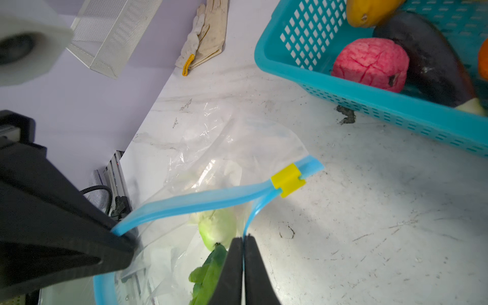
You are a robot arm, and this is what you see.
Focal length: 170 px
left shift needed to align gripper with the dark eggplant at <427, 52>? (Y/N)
N
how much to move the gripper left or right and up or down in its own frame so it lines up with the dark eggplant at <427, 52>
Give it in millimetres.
185 mm to the right, 90 mm up
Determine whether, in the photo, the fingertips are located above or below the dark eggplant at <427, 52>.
below
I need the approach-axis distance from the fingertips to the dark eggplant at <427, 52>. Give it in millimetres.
124 mm
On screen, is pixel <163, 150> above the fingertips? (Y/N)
Y
